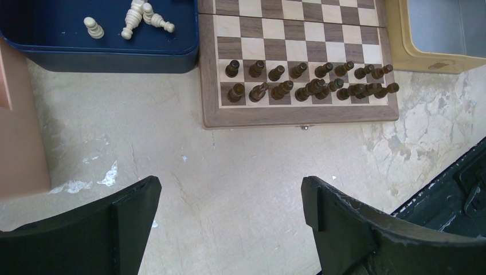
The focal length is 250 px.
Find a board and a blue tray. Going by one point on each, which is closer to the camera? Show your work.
Board: at (247, 39), depth ≈ 31.8 cm
Blue tray: at (43, 28), depth ≈ 28.3 cm
Compare the depths: 28.3 < 31.8
Closer to the camera: blue tray
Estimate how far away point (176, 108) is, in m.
0.31
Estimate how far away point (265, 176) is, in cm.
33.1
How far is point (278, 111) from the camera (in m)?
0.32
